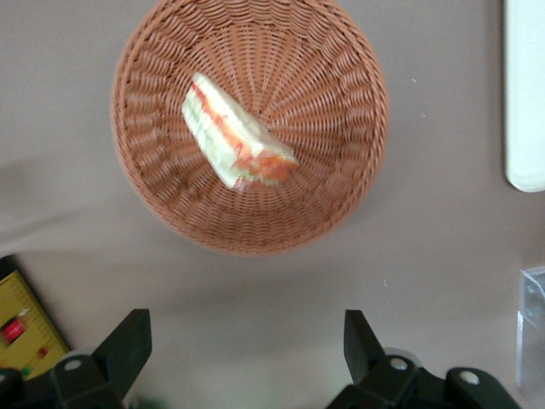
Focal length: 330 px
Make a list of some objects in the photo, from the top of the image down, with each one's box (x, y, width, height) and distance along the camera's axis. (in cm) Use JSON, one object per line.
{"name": "brown wicker basket", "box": [112, 0, 275, 256], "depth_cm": 37.0}
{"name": "white plastic tray", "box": [505, 0, 40, 192], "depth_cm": 36.1}
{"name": "wrapped sandwich", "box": [182, 73, 116, 118], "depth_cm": 28.8}
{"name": "yellow board", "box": [0, 270, 69, 109], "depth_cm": 44.8}

